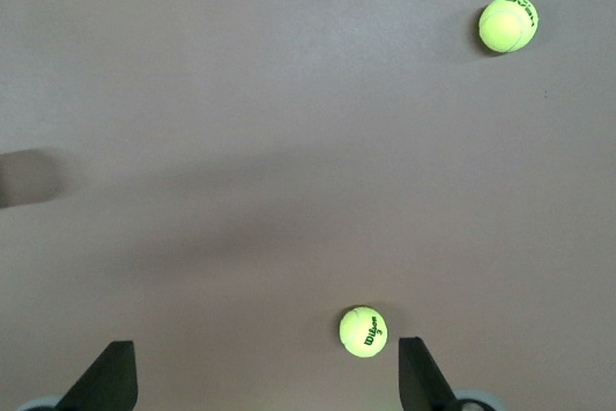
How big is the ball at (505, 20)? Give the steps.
Physical size ≈ 6.5 cm
Edges: (489, 4), (528, 43)
Size in the image = √((528 − 489)² + (43 − 4)²) = 55 px
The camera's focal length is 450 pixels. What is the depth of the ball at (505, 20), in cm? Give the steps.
Depth = focal length × physical size ÷ size in the image = 450 × 6.5 ÷ 55 = 53.2 cm
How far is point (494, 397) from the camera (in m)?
0.691
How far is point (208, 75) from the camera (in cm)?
59.7
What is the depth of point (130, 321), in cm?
67.6
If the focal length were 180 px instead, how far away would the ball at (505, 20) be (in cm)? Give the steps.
Depth = focal length × physical size ÷ size in the image = 180 × 6.5 ÷ 55 = 21.3 cm
